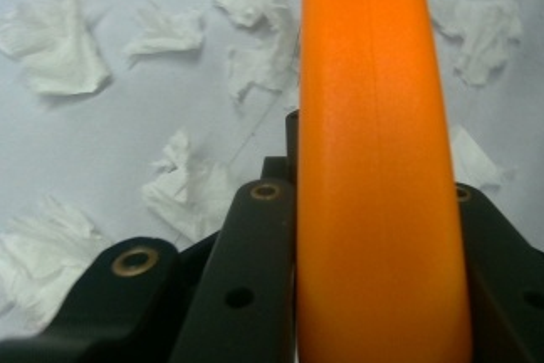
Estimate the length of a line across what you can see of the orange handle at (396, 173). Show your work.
Physical size ≈ 3.0 cm
Endpoints: (299, 173), (450, 173)
Size in the image = 450 − 299 = 151 px
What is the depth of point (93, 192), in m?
0.174
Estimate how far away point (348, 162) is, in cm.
7.0
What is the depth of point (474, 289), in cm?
6.4
